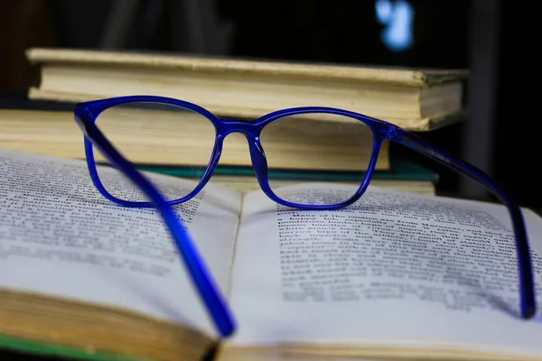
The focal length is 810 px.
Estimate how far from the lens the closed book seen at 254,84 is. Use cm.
37.6
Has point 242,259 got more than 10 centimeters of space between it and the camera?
yes
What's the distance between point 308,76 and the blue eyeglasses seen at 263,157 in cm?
4.2
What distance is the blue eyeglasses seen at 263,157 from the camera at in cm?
36.8
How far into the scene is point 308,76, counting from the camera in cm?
36.8
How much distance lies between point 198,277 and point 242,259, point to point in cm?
4.3
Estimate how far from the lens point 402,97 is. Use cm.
36.9
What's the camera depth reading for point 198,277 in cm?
27.1
